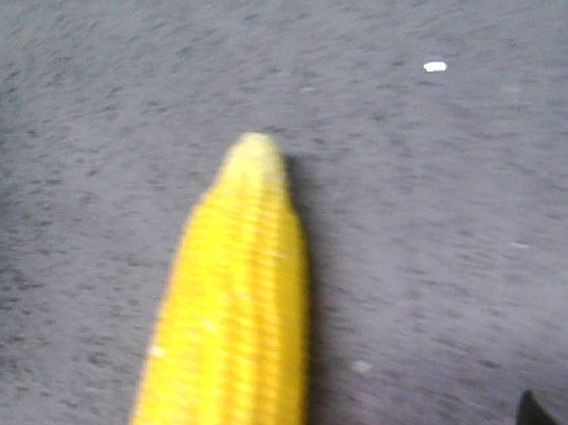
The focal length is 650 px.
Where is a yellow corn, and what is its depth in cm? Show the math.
Pixel: (219, 407)
Opposite edges: (143, 377), (303, 382)
Apparent span = √((303 − 143)² + (382 − 377)²) = 160 px
Actual span ≈ 4.8 cm
Depth = focal length × actual span ÷ apparent span = 650 × 4.8 ÷ 160 = 19.5 cm
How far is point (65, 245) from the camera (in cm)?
26.3
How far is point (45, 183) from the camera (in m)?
0.277
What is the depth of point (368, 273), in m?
0.240
